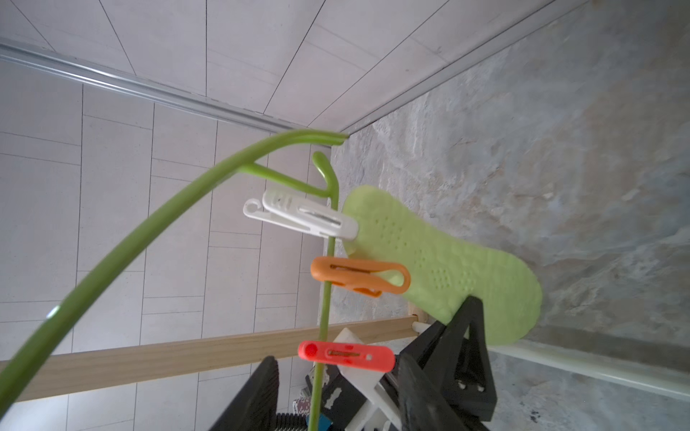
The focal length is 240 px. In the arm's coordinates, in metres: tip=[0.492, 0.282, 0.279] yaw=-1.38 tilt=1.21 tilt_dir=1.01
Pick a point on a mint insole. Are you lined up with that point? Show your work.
Mint insole: at (454, 268)
Spot straight below the gripper: (597, 327)
Offset right in the picture ≈ -0.036 m
Offset up in the picture ≈ 0.044 m
Picture right, in the arm's axes = (cos(yaw), sin(yaw)) = (cos(-1.38), sin(-1.38)) = (0.190, -0.982)
Picture up, in the arm's axes = (-sin(yaw), cos(yaw)) = (0.982, 0.190)
Move = offset right · picture right + offset up · picture up = -0.036 · (0.190, -0.982) + 0.044 · (0.982, 0.190) = (0.036, 0.044) m
Goal = tip + move = (0.492, 0.282) + (0.036, 0.044) = (0.528, 0.326) m
Distance to move = √(0.036² + 0.044²) = 0.057 m
Lined up (within 0.02 m)? 0.057 ≥ 0.02, so no
